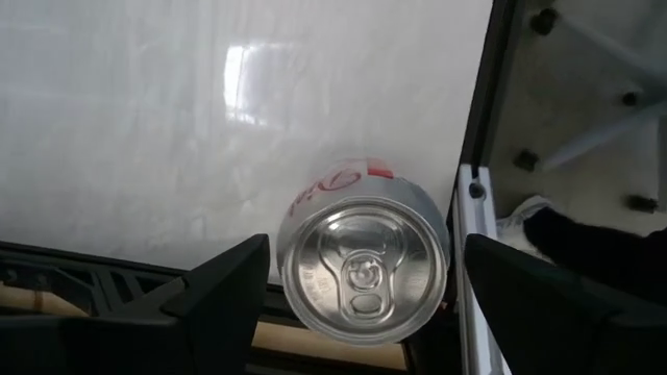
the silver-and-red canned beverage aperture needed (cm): 6.1
